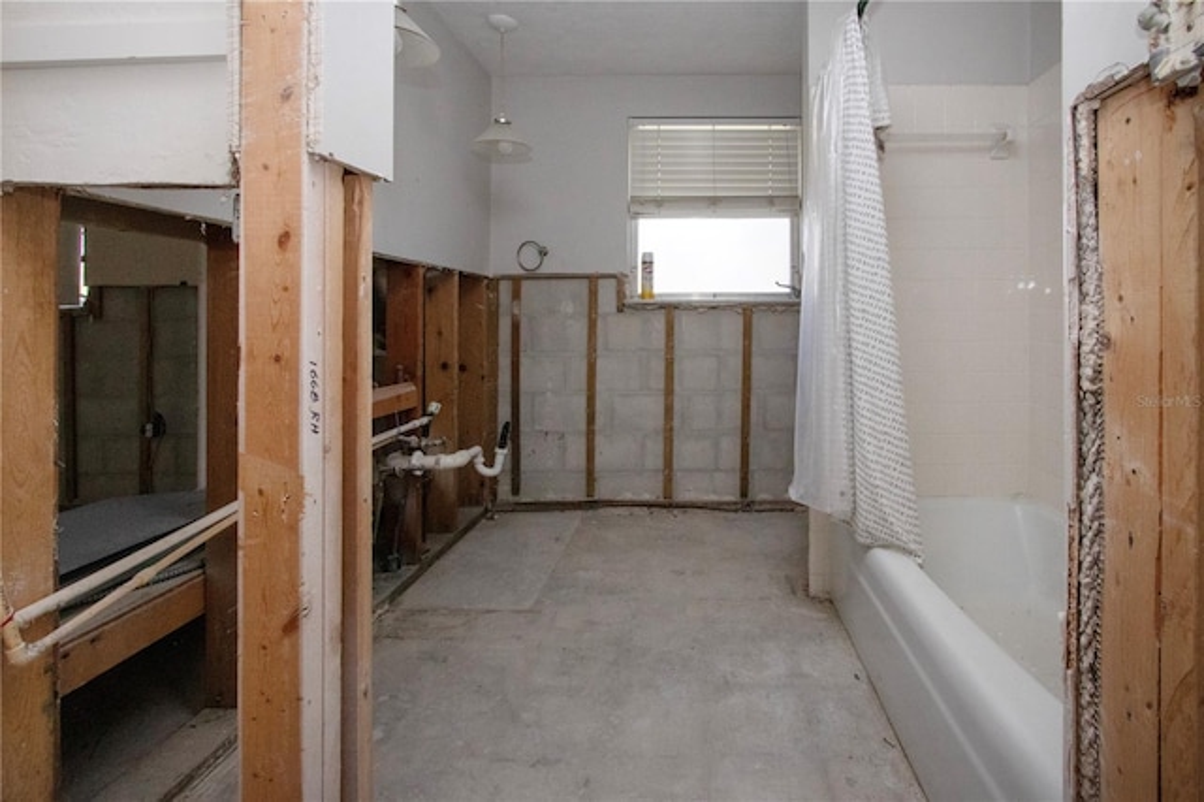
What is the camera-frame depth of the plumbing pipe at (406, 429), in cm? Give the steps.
Opposite edges: (371, 448), (441, 407)
True span parallel to the image plane ~ 35.1 cm
Apparent span = sqrt((441 - 371)**2 + (448 - 407)**2) = 81 px
Focal length ~ 670 px
Distance from the camera = focal length * true span / apparent span = 670 * 35.1 / 81 = 290.3 cm
